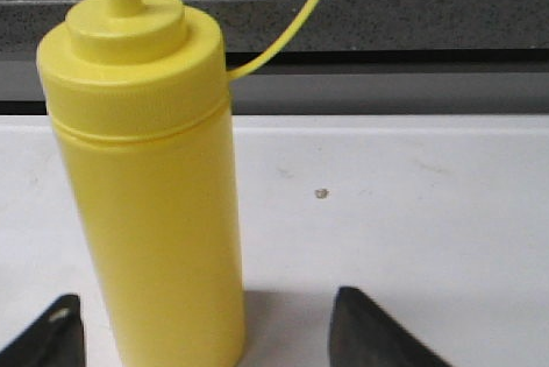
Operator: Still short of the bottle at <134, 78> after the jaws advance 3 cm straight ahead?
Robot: Yep
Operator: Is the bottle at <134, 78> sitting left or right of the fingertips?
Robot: Left
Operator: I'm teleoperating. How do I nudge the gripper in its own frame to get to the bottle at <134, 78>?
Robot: 2.4 cm left, 3.9 cm up, 6.5 cm forward
